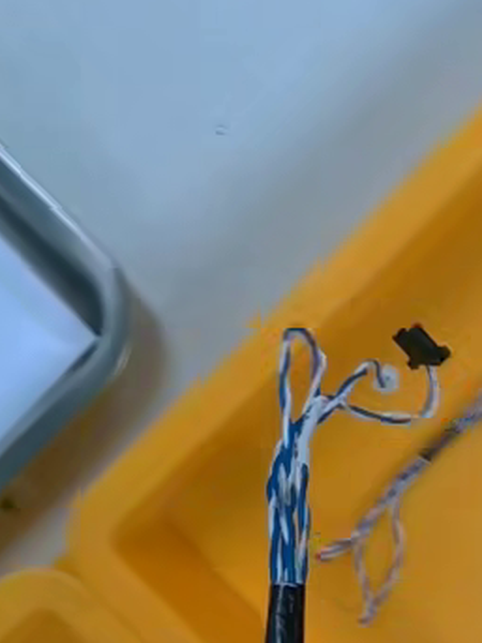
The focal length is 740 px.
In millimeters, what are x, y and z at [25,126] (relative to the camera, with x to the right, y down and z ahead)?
(-95, -86, 341)

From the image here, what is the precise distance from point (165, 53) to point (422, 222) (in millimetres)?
150

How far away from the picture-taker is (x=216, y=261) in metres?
0.33

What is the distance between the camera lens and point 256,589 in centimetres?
31.5

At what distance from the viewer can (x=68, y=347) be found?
32.8 centimetres

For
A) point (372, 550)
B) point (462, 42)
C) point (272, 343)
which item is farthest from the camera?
point (462, 42)

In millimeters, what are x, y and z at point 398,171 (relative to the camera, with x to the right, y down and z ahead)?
(70, -66, 330)

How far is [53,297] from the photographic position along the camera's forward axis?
331 mm

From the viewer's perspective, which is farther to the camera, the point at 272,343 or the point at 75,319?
the point at 75,319

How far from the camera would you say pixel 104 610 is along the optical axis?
25.5cm

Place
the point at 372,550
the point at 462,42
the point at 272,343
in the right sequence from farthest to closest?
the point at 462,42 > the point at 372,550 > the point at 272,343

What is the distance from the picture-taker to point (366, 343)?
12.64 inches

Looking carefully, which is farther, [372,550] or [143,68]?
[143,68]

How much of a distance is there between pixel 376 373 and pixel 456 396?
3.7cm

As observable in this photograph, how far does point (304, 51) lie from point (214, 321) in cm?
12.6

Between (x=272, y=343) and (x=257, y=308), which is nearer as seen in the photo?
(x=272, y=343)

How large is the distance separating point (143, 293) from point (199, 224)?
39 millimetres

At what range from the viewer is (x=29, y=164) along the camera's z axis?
13.36 inches

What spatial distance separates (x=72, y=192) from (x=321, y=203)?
11.0 cm

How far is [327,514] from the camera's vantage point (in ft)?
1.03

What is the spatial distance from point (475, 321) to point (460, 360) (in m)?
0.02

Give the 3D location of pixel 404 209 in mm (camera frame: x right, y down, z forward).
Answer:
(57, -39, 262)

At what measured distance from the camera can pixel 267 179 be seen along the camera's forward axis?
13.11 inches
